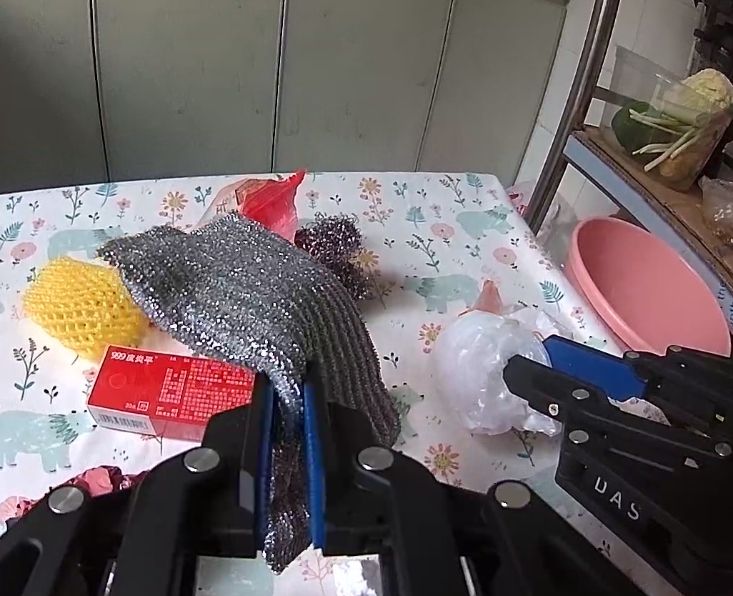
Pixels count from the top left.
(1) Which is the more faraway one, the silver scouring cloth seen at (250, 302) or pixel (624, 351)?
Solution: pixel (624, 351)
(2) What distance separates the red box seen at (168, 395) from the silver scouring cloth seen at (250, 302)?
Solution: 10.5 centimetres
(3) Report the depth value at the red box seen at (168, 395).
Solution: 19.5 centimetres
